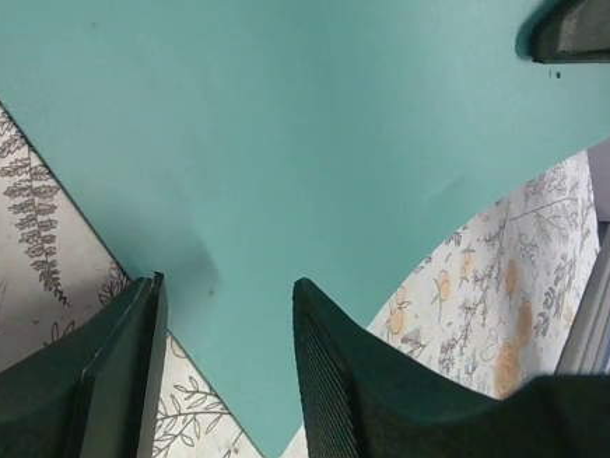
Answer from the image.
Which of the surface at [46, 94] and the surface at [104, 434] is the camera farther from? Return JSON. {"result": "surface at [46, 94]"}
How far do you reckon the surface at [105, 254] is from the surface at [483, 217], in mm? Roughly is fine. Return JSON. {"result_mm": 242}
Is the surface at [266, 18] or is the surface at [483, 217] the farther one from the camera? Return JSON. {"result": "surface at [483, 217]"}
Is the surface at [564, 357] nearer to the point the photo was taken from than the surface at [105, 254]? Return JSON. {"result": false}
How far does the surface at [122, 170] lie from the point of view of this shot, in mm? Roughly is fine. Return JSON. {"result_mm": 142}
